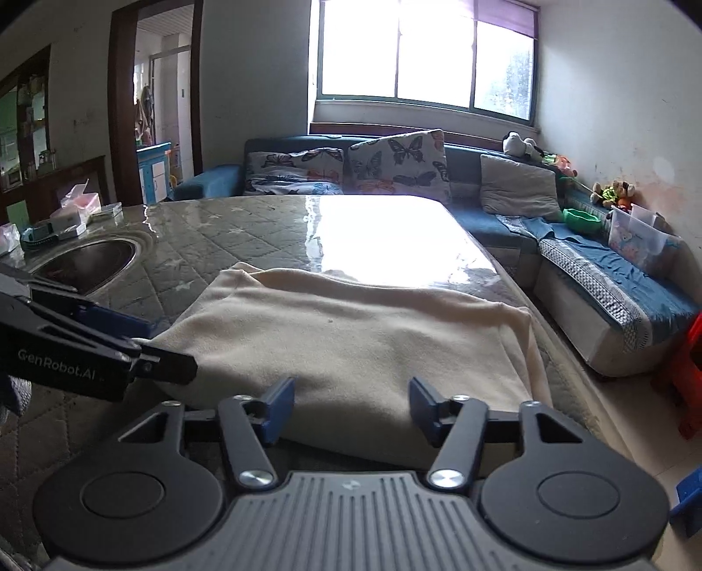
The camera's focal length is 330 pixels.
[request] Can you tell how far the spot at (x=329, y=158) is from the camera in feet? Answer in a sentence.
[reply] Judging by eye, the spot at (x=329, y=158) is 6.2 feet from the camera.
[request] From the camera's viewpoint, is the spot at (x=105, y=171) closer in than the spot at (x=351, y=74)?
[reply] yes
[request] The spot at (x=583, y=185) vs the spot at (x=299, y=332), which is nearer the lens? Answer in a sentence.
[reply] From the camera's viewpoint, the closer of the spot at (x=583, y=185) and the spot at (x=299, y=332) is the spot at (x=299, y=332).
[request] How long would a straight line from the spot at (x=369, y=165) to the spot at (x=458, y=348) be in feet? Answer in a sentence.
[reply] Going straight from the spot at (x=369, y=165) to the spot at (x=458, y=348) covers 6.2 feet.
[request] Please estimate how far the spot at (x=583, y=185) lies from the spot at (x=351, y=74). (in feet) Reply in plain English.
[reply] Straight-line distance, the spot at (x=583, y=185) to the spot at (x=351, y=74): 6.9 feet.
[request] Along the viewing direction, how far away is the spot at (x=458, y=348) in feet? Answer in a sentence.
[reply] From the viewpoint of this photo, the spot at (x=458, y=348) is 0.7 feet away.
[request] What's the depth of the spot at (x=369, y=165) in this frame in feet? Answer in a sentence.
[reply] The distance from the camera to the spot at (x=369, y=165) comes out to 6.2 feet.
[request] how far apart the spot at (x=329, y=158) and the spot at (x=299, y=332)
(in feet) Answer in a sentence.
[reply] The actual distance between the spot at (x=329, y=158) and the spot at (x=299, y=332) is close to 6.3 feet.
